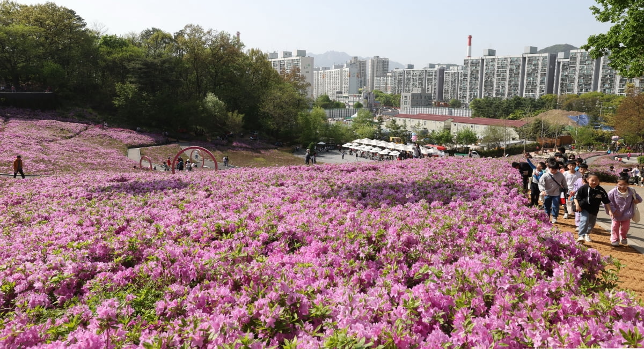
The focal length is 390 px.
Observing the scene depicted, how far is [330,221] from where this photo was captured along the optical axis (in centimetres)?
641

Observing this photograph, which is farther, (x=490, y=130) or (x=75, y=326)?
(x=490, y=130)

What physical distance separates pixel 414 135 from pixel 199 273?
75.6m

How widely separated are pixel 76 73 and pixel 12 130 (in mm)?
24055

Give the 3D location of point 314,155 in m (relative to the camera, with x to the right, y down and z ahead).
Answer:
(-0.81, -2.02, 40.44)

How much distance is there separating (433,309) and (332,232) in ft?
7.50

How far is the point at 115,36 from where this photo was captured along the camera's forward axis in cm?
6303

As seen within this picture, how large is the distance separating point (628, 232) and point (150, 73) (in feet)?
163

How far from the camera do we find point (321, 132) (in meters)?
60.4

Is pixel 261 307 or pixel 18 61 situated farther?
pixel 18 61

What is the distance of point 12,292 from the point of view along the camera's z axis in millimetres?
4406

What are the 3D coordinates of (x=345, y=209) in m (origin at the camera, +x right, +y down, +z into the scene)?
(0.43, 0.65, 7.16)

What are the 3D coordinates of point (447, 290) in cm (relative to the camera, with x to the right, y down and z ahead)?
(121, 112, 373)

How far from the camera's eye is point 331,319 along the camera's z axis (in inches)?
137

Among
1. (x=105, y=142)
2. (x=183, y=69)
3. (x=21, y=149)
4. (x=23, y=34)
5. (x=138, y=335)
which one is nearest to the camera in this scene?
(x=138, y=335)

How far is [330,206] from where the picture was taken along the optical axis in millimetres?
7539

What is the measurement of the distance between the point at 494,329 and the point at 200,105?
4870 cm

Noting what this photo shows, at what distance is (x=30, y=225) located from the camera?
7.39m

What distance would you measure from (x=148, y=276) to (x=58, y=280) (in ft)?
3.26

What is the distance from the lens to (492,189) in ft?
29.7

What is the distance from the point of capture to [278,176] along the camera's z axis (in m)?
11.4

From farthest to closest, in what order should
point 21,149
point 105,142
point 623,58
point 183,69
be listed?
point 183,69, point 105,142, point 21,149, point 623,58

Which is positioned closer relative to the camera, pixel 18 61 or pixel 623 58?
pixel 623 58
